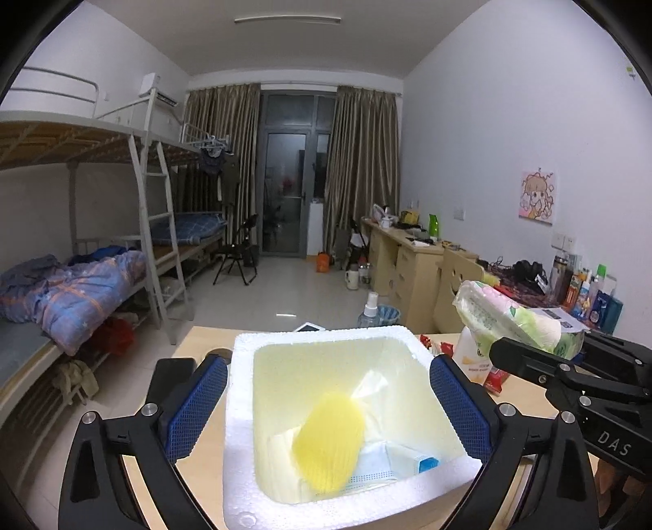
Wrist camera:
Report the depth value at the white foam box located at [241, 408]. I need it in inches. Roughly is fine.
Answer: 6 in
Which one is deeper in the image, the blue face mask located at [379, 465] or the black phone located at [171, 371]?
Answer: the black phone
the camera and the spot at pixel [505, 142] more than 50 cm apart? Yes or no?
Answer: yes
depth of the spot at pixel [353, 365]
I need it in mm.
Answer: 244 mm
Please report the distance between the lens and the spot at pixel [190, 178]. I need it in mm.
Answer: 3129 mm
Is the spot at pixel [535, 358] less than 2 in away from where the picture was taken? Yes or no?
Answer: no
